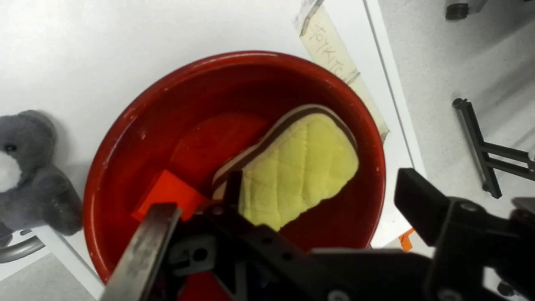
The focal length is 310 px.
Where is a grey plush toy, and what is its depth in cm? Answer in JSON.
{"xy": [34, 176], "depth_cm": 14.7}
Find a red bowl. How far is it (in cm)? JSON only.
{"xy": [234, 60], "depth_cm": 13.9}
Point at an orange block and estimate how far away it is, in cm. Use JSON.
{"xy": [166, 194], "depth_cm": 17.1}
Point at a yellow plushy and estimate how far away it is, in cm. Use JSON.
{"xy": [301, 154], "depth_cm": 15.5}
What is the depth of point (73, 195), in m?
0.160
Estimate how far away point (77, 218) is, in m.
0.156
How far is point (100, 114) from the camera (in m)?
0.176
